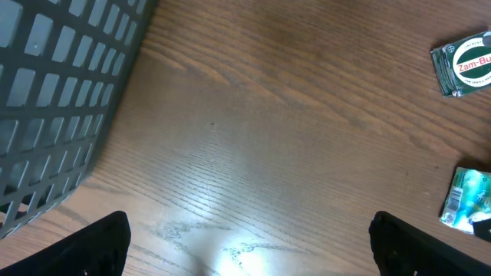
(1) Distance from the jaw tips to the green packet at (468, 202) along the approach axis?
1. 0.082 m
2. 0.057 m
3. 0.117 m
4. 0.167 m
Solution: 4
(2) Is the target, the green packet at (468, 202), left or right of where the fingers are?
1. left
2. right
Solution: 2
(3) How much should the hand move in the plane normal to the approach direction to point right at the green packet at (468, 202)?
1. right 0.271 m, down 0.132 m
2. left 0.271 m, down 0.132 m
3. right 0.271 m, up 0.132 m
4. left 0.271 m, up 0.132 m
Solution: 1
